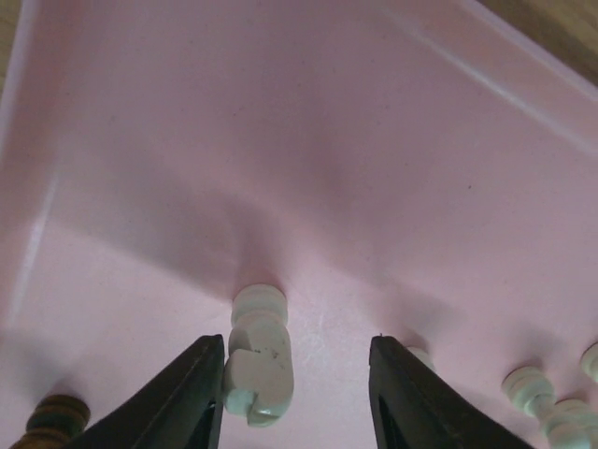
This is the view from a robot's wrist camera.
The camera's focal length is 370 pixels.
viewer distance to the point at 562,273: 11.6cm
depth of the point at 144,241: 10.0cm
camera-to-point at 271,217 distance: 10.0cm
